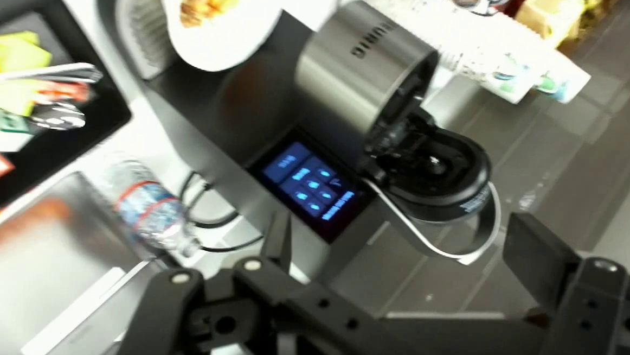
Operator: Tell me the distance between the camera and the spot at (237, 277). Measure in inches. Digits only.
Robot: 4.4
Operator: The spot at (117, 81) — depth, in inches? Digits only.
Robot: 17.4
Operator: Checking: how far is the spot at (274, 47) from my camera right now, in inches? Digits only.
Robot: 19.1
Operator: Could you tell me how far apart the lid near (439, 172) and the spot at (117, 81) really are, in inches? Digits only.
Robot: 14.2
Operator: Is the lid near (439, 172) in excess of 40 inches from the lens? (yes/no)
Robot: no
